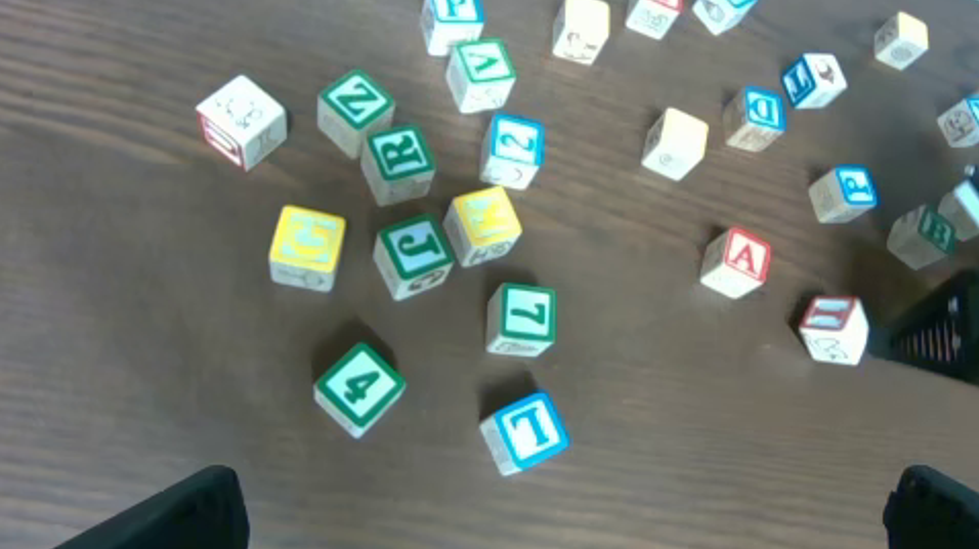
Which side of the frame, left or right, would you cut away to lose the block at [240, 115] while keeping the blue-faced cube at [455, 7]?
left
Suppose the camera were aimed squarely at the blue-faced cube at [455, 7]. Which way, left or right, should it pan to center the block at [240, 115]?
left
